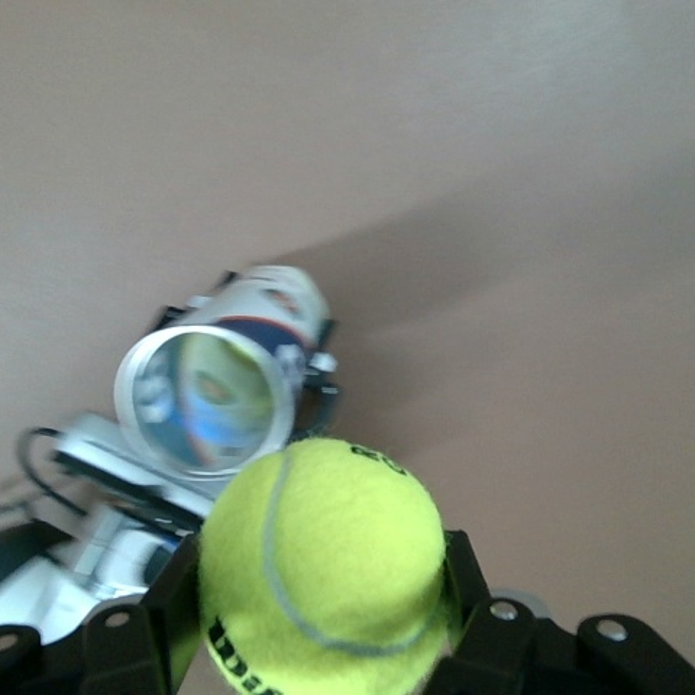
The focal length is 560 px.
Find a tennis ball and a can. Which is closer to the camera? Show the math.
Tennis ball: pixel (325, 542), depth ≈ 11.9 cm
Can: pixel (209, 387), depth ≈ 29.5 cm
Depths: 11.9 < 29.5
Closer to the camera: tennis ball
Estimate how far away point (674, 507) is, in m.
0.49
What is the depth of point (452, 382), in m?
0.46
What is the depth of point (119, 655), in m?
0.10
